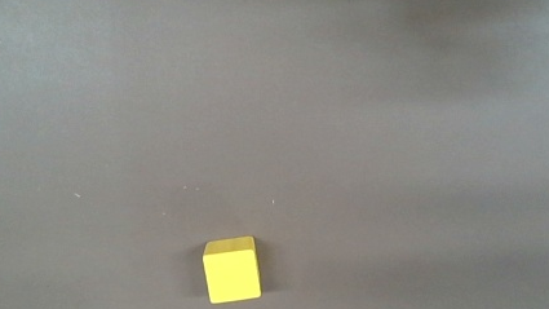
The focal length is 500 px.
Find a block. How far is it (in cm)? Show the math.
Position in the image: (231, 269)
Endpoints: (204, 274), (259, 266)
Size in the image = √((259 - 204)² + (274 - 266)²) = 56 px
Physical size ≈ 5.3 cm
Depth = focal length × physical size / size in the image = 500 × 5.3 / 56 = 47.3 cm
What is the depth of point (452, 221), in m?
0.513
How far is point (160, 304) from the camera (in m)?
0.533
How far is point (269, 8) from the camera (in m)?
0.474
